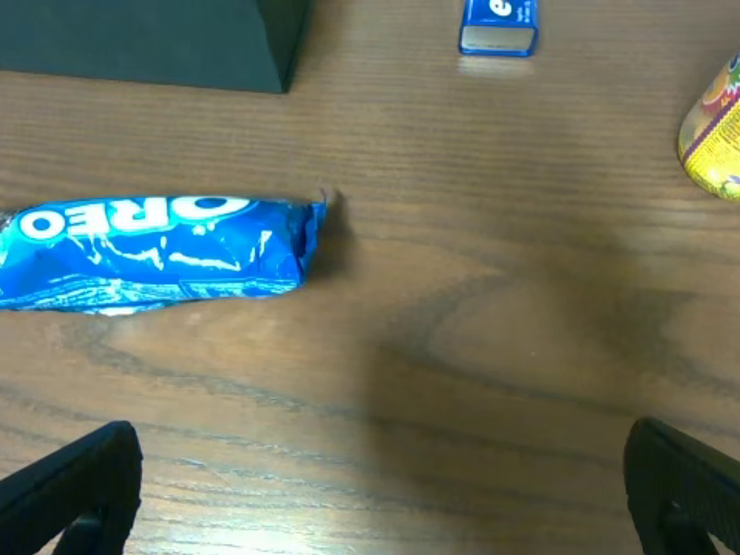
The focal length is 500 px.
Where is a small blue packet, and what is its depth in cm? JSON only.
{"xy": [498, 33], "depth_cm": 25.2}
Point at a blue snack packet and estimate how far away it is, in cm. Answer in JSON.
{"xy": [118, 255], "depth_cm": 18.3}
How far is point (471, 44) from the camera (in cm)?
26.1
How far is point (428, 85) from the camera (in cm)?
26.1
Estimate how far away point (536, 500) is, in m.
0.184
